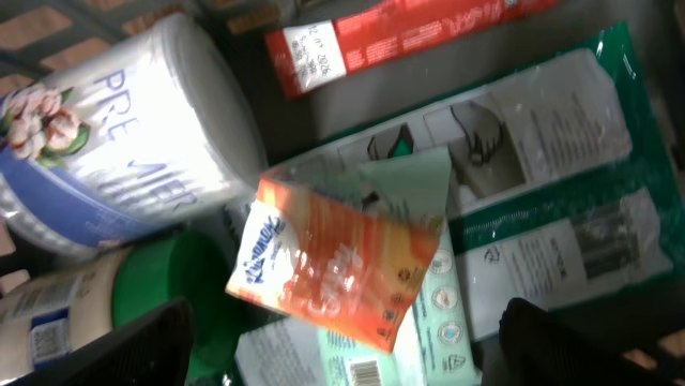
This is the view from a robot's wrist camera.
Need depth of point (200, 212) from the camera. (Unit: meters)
It's roughly 0.149 meters from the lens.
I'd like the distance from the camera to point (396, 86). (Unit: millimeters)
It's 186 millimeters away.
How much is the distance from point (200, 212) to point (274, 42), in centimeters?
~9.4 centimeters
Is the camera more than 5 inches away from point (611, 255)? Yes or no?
yes
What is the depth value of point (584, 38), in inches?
The depth is 7.4 inches.
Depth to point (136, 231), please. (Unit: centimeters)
Point (136, 231) sits about 14.3 centimeters away.
